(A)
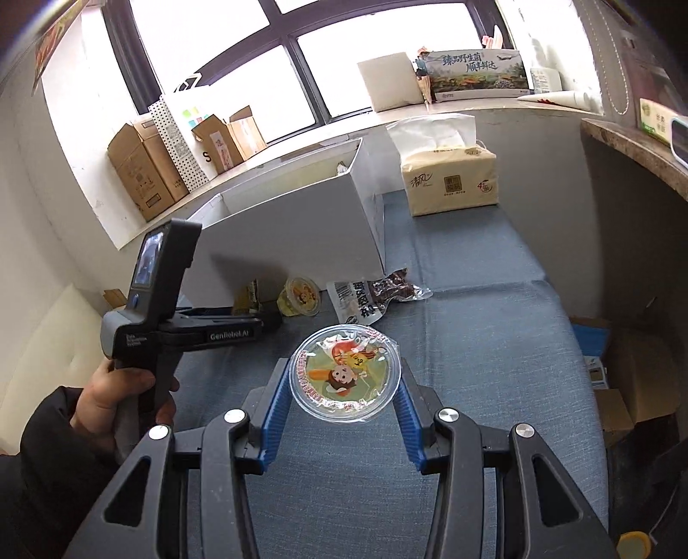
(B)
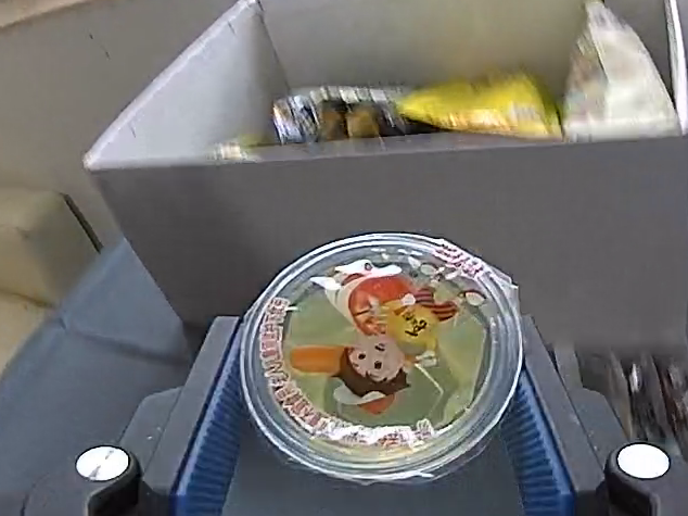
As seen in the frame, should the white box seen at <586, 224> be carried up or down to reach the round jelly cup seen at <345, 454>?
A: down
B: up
A
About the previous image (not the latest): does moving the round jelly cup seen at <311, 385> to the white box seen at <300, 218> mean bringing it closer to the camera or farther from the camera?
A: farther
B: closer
A
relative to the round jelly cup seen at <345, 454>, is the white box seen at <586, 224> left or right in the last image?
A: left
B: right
B
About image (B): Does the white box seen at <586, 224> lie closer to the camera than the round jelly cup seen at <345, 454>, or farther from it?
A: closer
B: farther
B
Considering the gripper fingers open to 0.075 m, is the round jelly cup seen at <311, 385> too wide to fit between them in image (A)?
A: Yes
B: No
B
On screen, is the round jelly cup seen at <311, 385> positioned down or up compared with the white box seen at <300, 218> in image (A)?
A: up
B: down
B
